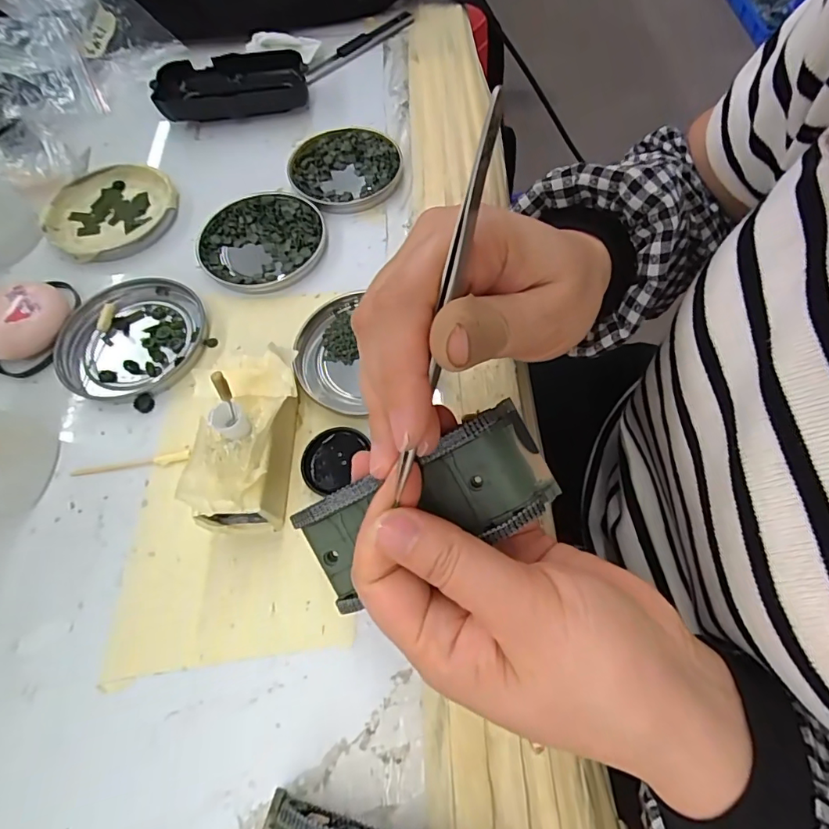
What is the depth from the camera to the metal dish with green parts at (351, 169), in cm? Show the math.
Edges: (287, 169), (402, 169)
Actual size across the line of sight ~ 8.2 cm
Size in the image = 402 - 287 = 115 px
Focal length ~ 500 px
Distance = focal length * actual size / size in the image = 500 * 8.2 / 115 = 35.7 cm
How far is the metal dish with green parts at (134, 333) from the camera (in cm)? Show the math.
Edges: (56, 340), (207, 340)
Actual size across the line of sight ~ 8.7 cm
Size in the image = 207 - 56 = 151 px
Distance = focal length * actual size / size in the image = 500 * 8.7 / 151 = 28.8 cm
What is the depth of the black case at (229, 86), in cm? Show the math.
Edges: (151, 99), (305, 76)
Actual size across the line of sight ~ 12.1 cm
Size in the image = sqrt((305 - 151)**2 + (99 - 76)**2) = 156 px
Distance = focal length * actual size / size in the image = 500 * 12.1 / 156 = 38.8 cm
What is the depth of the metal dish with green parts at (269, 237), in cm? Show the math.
Edges: (196, 244), (326, 243)
Actual size across the line of sight ~ 8.4 cm
Size in the image = sqrt((326 - 196)**2 + (244 - 243)**2) = 130 px
Distance = focal length * actual size / size in the image = 500 * 8.4 / 130 = 32.3 cm
